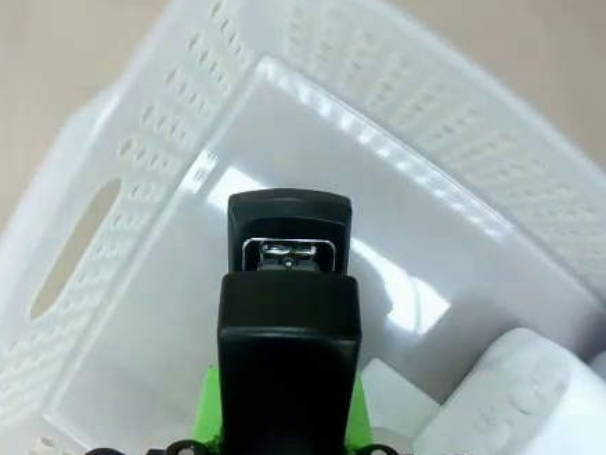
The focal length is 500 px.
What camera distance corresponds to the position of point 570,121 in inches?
7.03

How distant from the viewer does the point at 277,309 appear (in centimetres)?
9.7

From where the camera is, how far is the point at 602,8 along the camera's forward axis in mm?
176

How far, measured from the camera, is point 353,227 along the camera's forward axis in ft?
0.608

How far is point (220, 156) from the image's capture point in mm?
190

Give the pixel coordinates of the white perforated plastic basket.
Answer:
(390, 72)

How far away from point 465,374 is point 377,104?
4.15 inches

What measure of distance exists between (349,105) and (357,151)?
0.67 inches

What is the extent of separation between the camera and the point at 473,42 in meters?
0.181

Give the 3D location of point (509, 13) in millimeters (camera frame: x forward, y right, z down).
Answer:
(180, 85, -86)

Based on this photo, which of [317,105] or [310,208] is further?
[317,105]

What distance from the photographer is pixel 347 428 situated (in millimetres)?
115

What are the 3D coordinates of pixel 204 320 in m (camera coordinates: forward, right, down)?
(0.192, -0.038, 0.036)

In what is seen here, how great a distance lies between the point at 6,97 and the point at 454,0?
19.8 centimetres

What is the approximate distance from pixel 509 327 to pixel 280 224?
10.9 cm

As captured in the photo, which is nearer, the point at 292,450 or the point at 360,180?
the point at 292,450

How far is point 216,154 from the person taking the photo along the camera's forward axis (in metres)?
0.190
